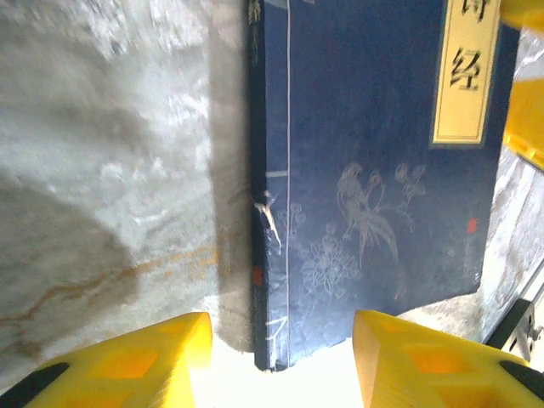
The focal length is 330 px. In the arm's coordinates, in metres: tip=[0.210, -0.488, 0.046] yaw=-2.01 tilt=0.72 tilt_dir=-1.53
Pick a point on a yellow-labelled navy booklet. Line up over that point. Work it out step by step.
Yellow-labelled navy booklet: at (374, 221)
Spot straight below the gripper: (235, 300)
Error right in the picture ≈ 0.057 m
Error up in the picture ≈ 0.022 m
Picture right, in the arm's axes = (cos(yaw), sin(yaw)) = (cos(-2.01), sin(-2.01)) = (-0.425, -0.905)
Picture up, in the arm's axes = (-sin(yaw), cos(yaw)) = (0.905, -0.425)
Move = error right × picture right + error up × picture up = 0.057 × (-0.425, -0.905) + 0.022 × (0.905, -0.425) = (-0.004, -0.061) m
Goal = tip + move = (0.210, -0.488) + (-0.004, -0.061) = (0.206, -0.549) m
Length of the move = √((-0.004)² + (-0.061)²) = 0.061 m
Lined up before moving (within 0.02 m)? 0.061 ≥ 0.02, so no
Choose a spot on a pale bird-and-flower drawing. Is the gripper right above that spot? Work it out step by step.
Pale bird-and-flower drawing: at (357, 221)
Spot straight below the gripper: (235, 300)
Error right in the picture ≈ 0.048 m
Error up in the picture ≈ 0.023 m
Picture right, in the arm's axes = (cos(yaw), sin(yaw)) = (cos(-2.01), sin(-2.01)) = (-0.425, -0.905)
Picture up, in the arm's axes = (-sin(yaw), cos(yaw)) = (0.905, -0.425)
Move = error right × picture right + error up × picture up = 0.048 × (-0.425, -0.905) + 0.023 × (0.905, -0.425) = (0.000, -0.053) m
Goal = tip + move = (0.210, -0.488) + (0.000, -0.053) = (0.210, -0.541) m
Length of the move = √(0.000² + (-0.053)²) = 0.053 m
Lined up (within 0.02 m)? 0.053 ≥ 0.02, so no
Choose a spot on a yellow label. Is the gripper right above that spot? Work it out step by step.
Yellow label: at (467, 69)
Spot straight below the gripper: (235, 300)
Error right in the picture ≈ 0.103 m
Error up in the picture ≈ 0.086 m
Picture right, in the arm's axes = (cos(yaw), sin(yaw)) = (cos(-2.01), sin(-2.01)) = (-0.425, -0.905)
Picture up, in the arm's axes = (-sin(yaw), cos(yaw)) = (0.905, -0.425)
Move = error right × picture right + error up × picture up = 0.103 × (-0.425, -0.905) + 0.086 × (0.905, -0.425) = (0.034, -0.130) m
Goal = tip + move = (0.210, -0.488) + (0.034, -0.130) = (0.244, -0.618) m
Length of the move = √(0.034² + (-0.130)²) = 0.134 m
Lined up (within 0.02 m)? 0.134 ≥ 0.02, so no
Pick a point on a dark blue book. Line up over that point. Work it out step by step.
Dark blue book: at (374, 195)
Spot straight below the gripper: (235, 300)
Error right in the picture ≈ 0.056 m
Error up in the picture ≈ 0.033 m
Picture right, in the arm's axes = (cos(yaw), sin(yaw)) = (cos(-2.01), sin(-2.01)) = (-0.425, -0.905)
Picture up, in the arm's axes = (-sin(yaw), cos(yaw)) = (0.905, -0.425)
Move = error right × picture right + error up × picture up = 0.056 × (-0.425, -0.905) + 0.033 × (0.905, -0.425) = (0.006, -0.065) m
Goal = tip + move = (0.210, -0.488) + (0.006, -0.065) = (0.216, -0.553) m
Length of the move = √(0.006² + (-0.065)²) = 0.065 m
Lined up before moving (within 0.02 m)? 0.065 ≥ 0.02, so no
